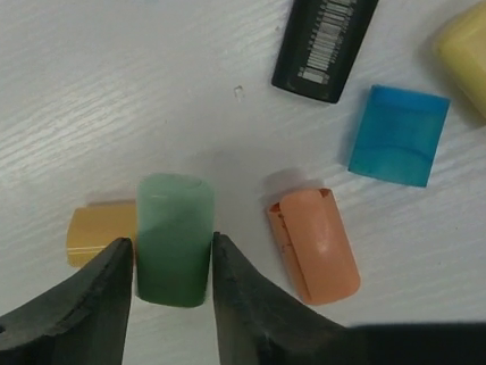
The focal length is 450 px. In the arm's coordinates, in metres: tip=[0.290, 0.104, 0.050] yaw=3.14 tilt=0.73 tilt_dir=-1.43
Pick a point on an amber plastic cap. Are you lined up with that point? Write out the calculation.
Amber plastic cap: pixel (98, 225)
Where the gripper would land if lowered straight down: (171, 248)
Offset right in the picture ≈ -0.029 m
Offset up in the picture ≈ 0.005 m
Picture right, in the arm's axes = (cos(yaw), sin(yaw)) = (cos(3.14), sin(3.14)) = (-1.000, 0.002)
Picture up, in the arm's axes = (-sin(yaw), cos(yaw)) = (-0.002, -1.000)
Move = offset right × picture right + offset up × picture up = -0.029 × (-1.000, 0.002) + 0.005 × (-0.002, -1.000) = (0.029, -0.005) m
Target = tip + move = (0.290, 0.104) + (0.029, -0.005) = (0.319, 0.099) m
Distance to move = √(0.029² + (-0.005)²) = 0.029 m
Lined up (within 0.02 m)? 0.029 ≥ 0.02, so no
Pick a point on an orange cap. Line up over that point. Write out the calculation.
Orange cap: pixel (307, 225)
Where the gripper would land if lowered straight down: (171, 248)
Offset right in the picture ≈ 0.045 m
Offset up in the picture ≈ 0.006 m
Picture right, in the arm's axes = (cos(yaw), sin(yaw)) = (cos(3.14), sin(3.14)) = (-1.000, 0.002)
Picture up, in the arm's axes = (-sin(yaw), cos(yaw)) = (-0.002, -1.000)
Move = offset right × picture right + offset up × picture up = 0.045 × (-1.000, 0.002) + 0.006 × (-0.002, -1.000) = (-0.045, -0.006) m
Target = tip + move = (0.290, 0.104) + (-0.045, -0.006) = (0.245, 0.098) m
Distance to move = √((-0.045)² + (-0.006)²) = 0.045 m
Lined up before moving (within 0.02 m)? 0.045 ≥ 0.02, so no
